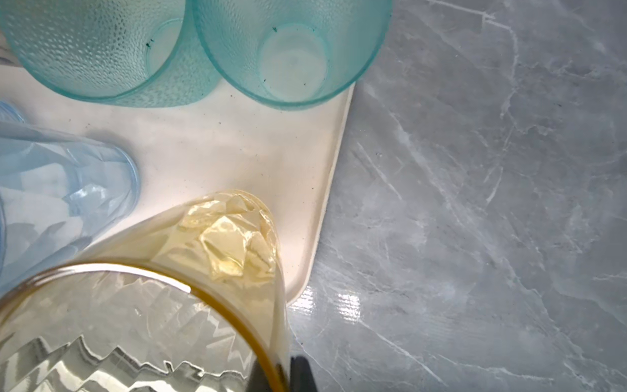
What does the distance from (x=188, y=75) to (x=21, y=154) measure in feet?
0.254

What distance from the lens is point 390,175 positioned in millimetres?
262

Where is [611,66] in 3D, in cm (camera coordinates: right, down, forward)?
(21.6, -8.9, 26.2)

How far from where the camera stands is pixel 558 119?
265mm

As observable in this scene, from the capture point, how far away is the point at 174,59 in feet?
0.439

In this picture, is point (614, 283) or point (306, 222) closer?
point (306, 222)

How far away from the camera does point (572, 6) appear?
0.834 feet

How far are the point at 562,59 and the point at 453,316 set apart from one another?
19.7cm

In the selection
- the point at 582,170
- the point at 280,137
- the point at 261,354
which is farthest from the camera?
the point at 582,170

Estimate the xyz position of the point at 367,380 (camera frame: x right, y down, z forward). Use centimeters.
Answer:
(4.2, 13.8, 28.4)

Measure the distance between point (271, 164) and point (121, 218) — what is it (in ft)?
0.376

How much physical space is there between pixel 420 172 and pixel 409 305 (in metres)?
0.099

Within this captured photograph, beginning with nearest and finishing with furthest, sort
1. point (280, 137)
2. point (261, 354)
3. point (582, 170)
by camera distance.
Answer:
point (261, 354) → point (280, 137) → point (582, 170)

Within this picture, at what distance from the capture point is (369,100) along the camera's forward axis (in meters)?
0.254

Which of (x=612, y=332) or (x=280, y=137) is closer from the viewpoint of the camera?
(x=280, y=137)

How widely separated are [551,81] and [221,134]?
0.246 meters

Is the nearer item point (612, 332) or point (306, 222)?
point (306, 222)

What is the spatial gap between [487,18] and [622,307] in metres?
0.234

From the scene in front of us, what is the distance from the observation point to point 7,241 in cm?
11.6

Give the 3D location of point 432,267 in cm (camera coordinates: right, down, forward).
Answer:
(9.0, 5.1, 27.4)

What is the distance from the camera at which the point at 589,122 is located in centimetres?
26.6

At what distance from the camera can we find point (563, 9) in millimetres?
254

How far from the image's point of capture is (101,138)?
0.796 feet
